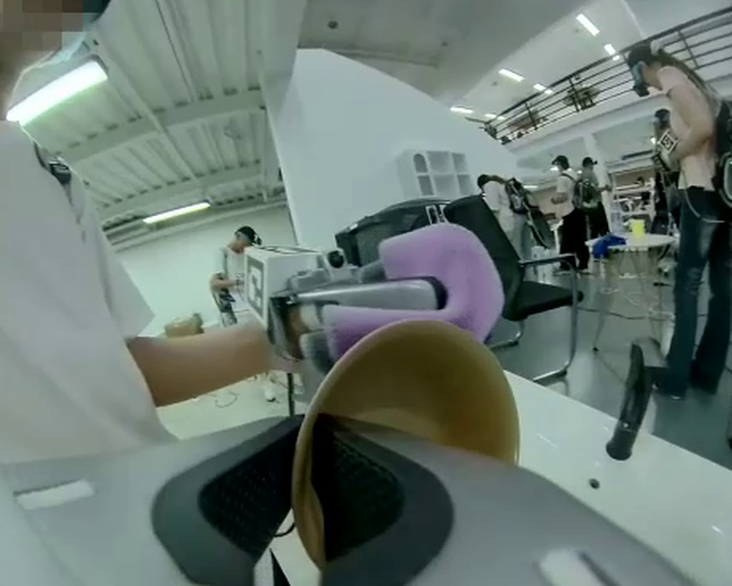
Q1. Give a pixel on any cloth, and its distance along the optical axis in feet.
A1. (445, 272), 0.4 ft

